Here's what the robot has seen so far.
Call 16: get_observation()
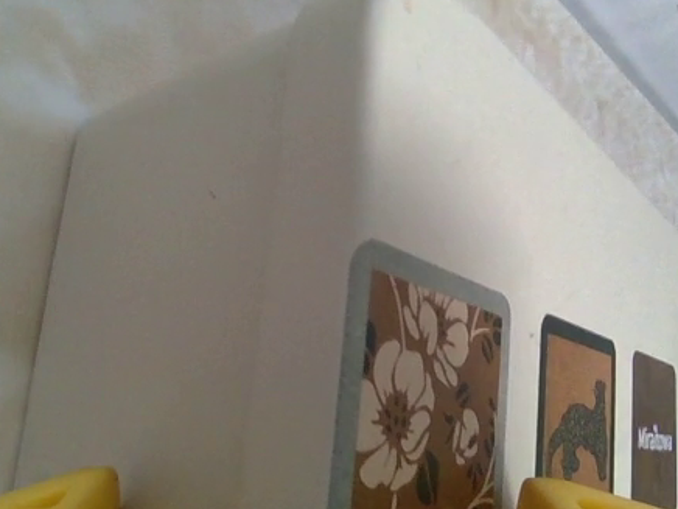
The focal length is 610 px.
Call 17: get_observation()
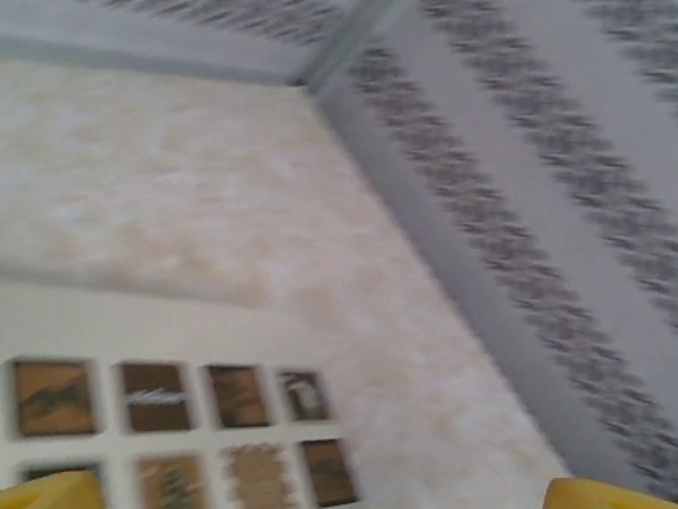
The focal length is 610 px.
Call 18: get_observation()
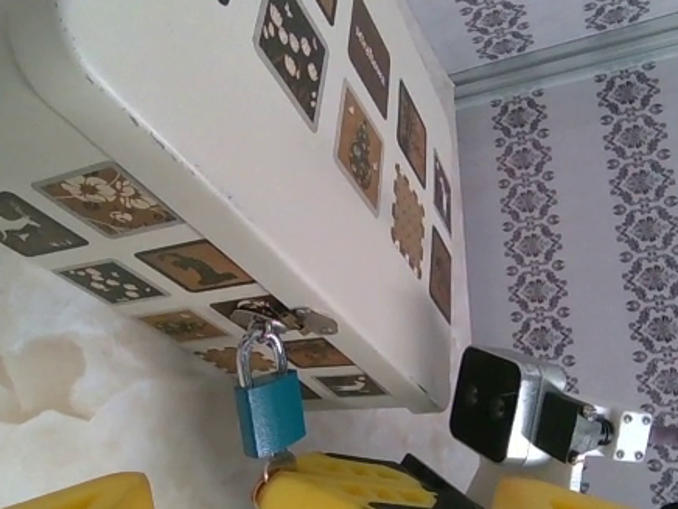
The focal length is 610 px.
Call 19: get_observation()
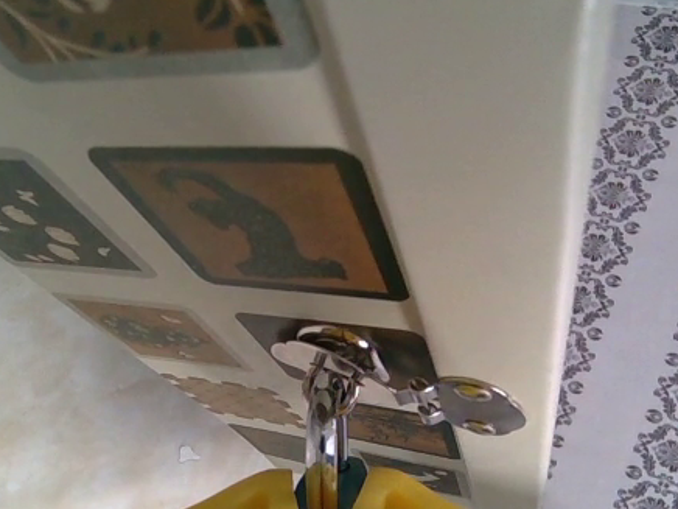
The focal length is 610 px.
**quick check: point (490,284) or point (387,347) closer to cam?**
point (490,284)

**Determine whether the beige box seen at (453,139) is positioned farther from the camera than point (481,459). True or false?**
False.

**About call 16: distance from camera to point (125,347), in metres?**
0.097

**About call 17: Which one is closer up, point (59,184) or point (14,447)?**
point (14,447)

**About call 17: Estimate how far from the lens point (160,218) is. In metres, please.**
0.511

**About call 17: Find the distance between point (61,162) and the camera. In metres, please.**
0.475

